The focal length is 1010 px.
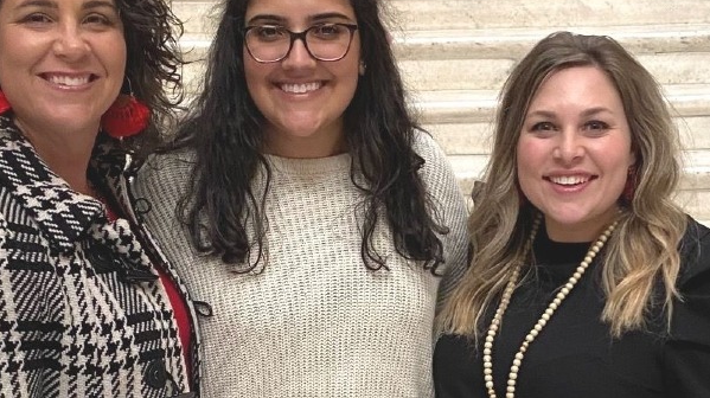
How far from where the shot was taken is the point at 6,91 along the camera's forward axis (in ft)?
4.28

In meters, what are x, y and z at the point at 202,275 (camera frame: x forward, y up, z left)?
(1.58, -0.12, 0.24)

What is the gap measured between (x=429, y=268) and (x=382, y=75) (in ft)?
1.10

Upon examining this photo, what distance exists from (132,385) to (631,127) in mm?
853

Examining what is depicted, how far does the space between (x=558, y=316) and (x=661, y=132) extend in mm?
333

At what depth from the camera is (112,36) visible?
53.8 inches

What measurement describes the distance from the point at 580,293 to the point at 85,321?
0.74 meters

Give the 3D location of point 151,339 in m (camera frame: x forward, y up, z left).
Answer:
(1.33, -0.19, 0.27)

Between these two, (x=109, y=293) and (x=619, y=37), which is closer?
(x=109, y=293)

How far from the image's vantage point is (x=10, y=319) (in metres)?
1.15

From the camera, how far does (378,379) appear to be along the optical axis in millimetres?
1599

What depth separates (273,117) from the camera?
160 cm

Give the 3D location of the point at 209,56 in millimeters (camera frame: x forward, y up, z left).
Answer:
(1729, 248, 253)

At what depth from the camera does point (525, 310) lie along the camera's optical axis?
5.18ft

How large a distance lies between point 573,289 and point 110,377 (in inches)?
28.0

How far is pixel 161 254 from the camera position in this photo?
1.48 metres

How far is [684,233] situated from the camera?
1525 millimetres

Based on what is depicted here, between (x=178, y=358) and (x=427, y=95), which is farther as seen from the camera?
(x=427, y=95)

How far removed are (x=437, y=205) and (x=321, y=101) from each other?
1.05ft

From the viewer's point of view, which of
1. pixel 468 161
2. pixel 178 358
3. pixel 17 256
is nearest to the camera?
pixel 17 256

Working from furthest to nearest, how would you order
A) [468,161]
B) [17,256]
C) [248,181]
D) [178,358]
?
[468,161] > [248,181] > [178,358] > [17,256]

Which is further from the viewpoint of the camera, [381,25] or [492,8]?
[492,8]

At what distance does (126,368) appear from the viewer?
129cm
